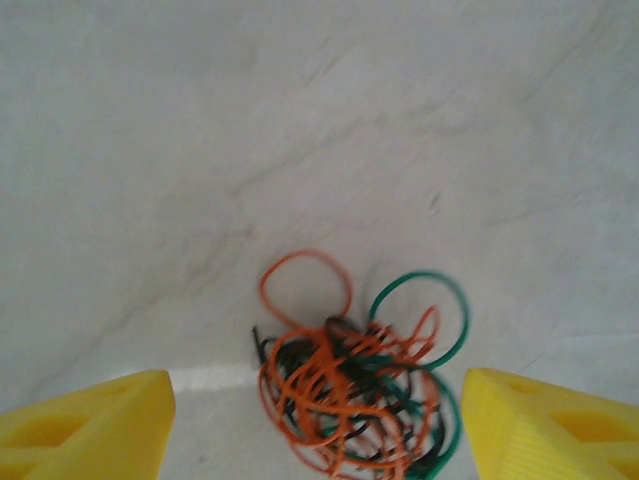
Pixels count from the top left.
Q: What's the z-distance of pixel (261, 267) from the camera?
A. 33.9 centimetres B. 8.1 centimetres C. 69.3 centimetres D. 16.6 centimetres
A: D.
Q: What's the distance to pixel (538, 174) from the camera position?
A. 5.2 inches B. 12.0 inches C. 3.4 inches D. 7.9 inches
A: D.
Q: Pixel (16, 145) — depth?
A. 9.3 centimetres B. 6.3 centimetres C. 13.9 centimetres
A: C.
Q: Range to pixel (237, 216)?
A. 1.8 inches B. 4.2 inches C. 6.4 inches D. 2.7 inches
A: C.
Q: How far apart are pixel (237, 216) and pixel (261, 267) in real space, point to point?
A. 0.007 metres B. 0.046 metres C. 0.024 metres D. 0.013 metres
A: C.
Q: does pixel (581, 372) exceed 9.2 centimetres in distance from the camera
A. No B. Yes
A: B.
